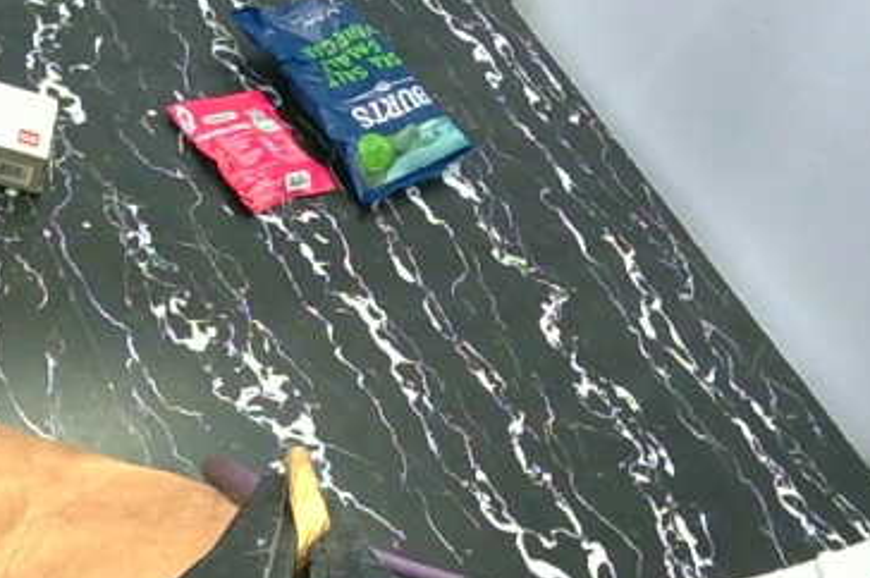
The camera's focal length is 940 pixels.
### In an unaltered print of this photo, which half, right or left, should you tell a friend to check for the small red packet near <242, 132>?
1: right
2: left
2

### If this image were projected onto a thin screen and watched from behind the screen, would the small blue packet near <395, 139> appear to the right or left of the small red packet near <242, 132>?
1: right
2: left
2

